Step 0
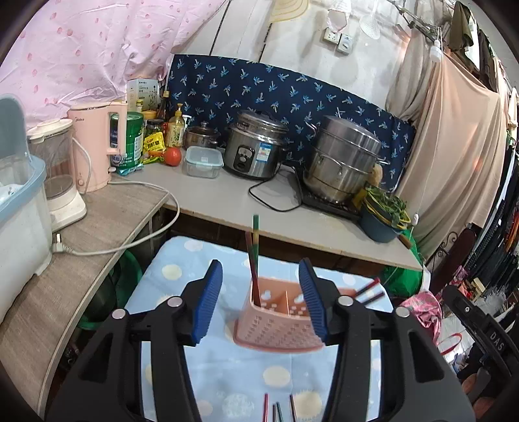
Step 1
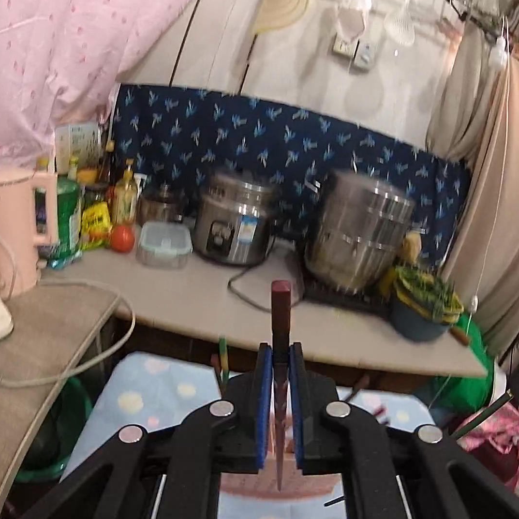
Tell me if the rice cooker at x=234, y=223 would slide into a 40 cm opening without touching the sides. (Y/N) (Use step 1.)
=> Y
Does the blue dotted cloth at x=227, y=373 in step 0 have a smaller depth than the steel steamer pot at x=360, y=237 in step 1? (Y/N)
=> Y
